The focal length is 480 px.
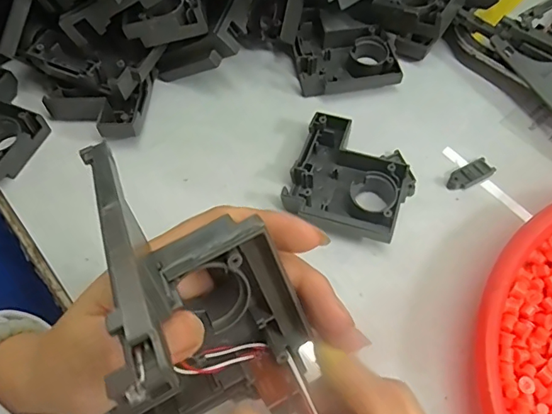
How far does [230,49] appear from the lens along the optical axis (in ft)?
1.147

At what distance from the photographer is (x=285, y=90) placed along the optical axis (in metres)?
0.384

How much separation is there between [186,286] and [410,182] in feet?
0.655

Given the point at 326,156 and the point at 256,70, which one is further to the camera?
the point at 256,70

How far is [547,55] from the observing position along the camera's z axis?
35.0 centimetres

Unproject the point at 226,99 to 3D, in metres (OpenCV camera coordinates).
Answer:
(-0.039, -0.085, 0.381)

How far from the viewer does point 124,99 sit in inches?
13.84

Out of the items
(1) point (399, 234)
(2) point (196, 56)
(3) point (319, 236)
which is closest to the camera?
(3) point (319, 236)

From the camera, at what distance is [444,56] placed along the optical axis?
15.64 inches

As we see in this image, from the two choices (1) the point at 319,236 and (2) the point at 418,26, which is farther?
(2) the point at 418,26

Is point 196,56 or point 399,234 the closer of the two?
point 399,234

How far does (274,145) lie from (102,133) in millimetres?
125

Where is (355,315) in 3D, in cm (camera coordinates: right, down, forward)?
(5.0, 6.8, 30.2)

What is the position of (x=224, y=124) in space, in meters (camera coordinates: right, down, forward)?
(-0.040, -0.063, 0.370)

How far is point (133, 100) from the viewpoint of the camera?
36.1 cm

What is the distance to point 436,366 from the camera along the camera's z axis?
283 mm

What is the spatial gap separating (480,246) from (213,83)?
23.6 cm

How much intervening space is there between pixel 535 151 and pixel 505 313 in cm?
14.1

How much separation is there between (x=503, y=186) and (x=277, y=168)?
0.161 m

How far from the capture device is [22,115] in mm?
353

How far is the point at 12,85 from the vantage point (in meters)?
0.384

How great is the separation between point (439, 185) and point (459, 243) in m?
0.045

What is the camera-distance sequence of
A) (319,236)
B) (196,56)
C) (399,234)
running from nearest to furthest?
(319,236) → (399,234) → (196,56)
